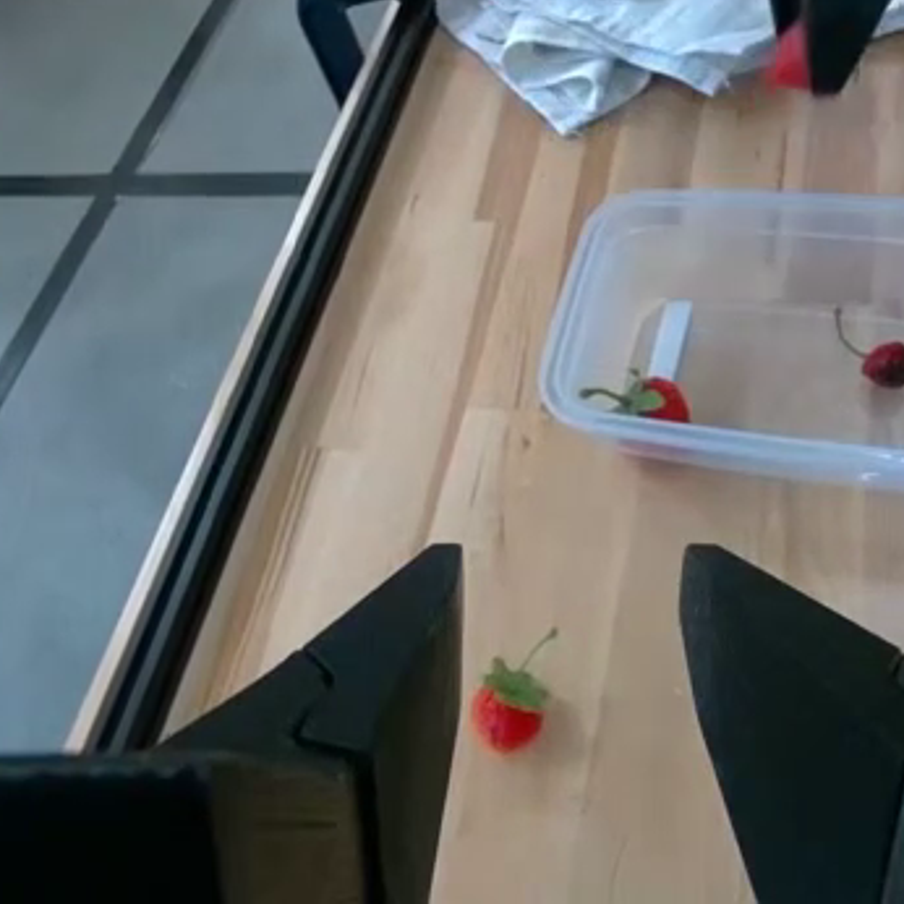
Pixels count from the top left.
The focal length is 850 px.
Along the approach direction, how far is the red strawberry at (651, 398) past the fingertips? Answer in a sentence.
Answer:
The approach-axis offset between the TCP and the red strawberry at (651, 398) is 0.257 m.
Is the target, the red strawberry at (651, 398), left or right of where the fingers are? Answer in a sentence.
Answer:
Relative to the end effector, the red strawberry at (651, 398) falls on the right.
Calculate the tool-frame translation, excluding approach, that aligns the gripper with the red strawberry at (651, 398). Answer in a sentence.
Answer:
Move the gripper 0.050 m to the right and 0.053 m down.
